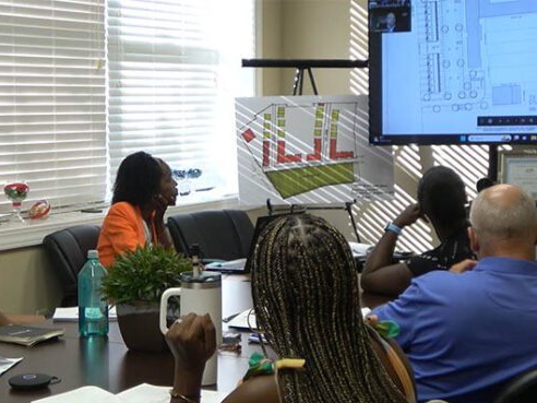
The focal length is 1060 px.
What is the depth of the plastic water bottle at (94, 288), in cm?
294.7
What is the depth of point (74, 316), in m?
3.26
